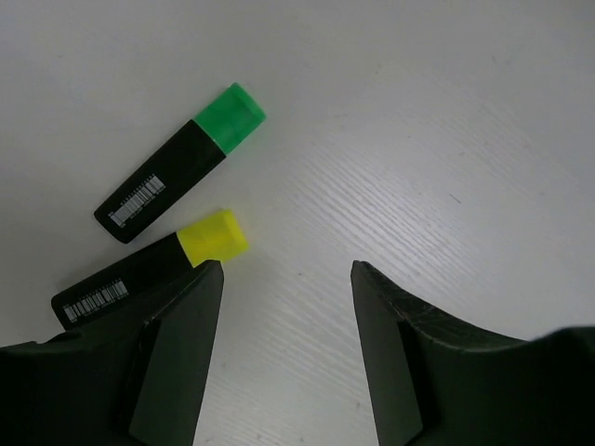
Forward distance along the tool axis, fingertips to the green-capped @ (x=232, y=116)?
91 millimetres

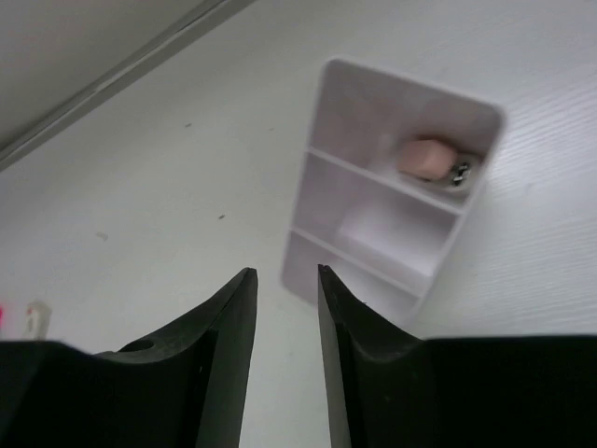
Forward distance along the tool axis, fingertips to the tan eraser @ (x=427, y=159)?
104 millimetres

